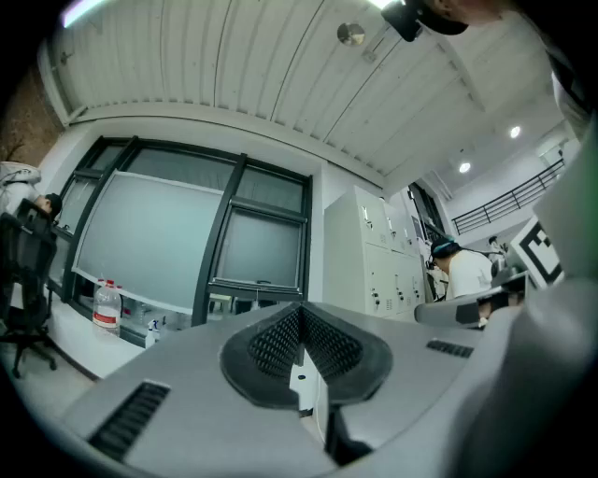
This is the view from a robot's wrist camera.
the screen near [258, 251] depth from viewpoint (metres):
1.3
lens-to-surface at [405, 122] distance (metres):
1.2
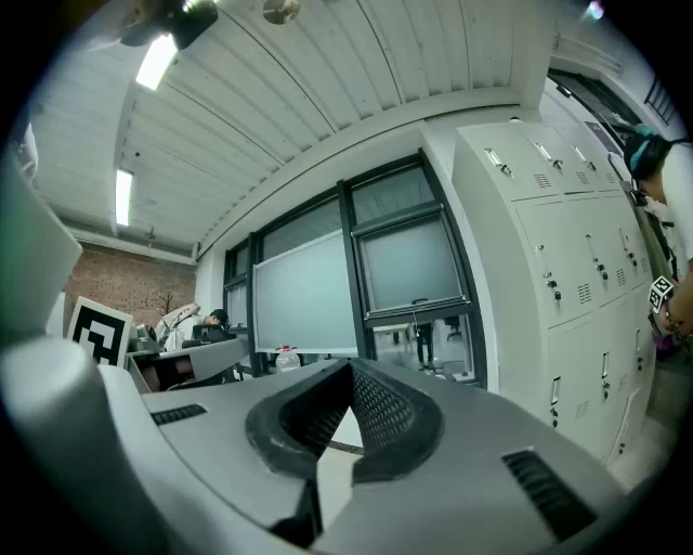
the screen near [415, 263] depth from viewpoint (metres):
1.3
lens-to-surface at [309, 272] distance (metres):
1.7
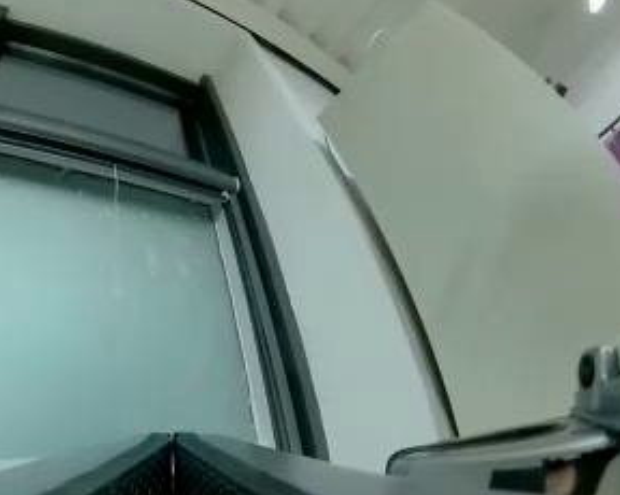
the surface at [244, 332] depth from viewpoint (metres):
0.8
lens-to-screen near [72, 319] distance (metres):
0.5
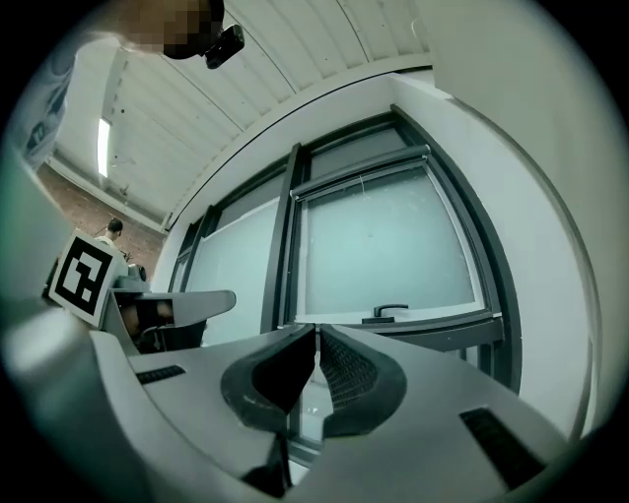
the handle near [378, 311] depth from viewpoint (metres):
0.5
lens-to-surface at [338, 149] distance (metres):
1.2
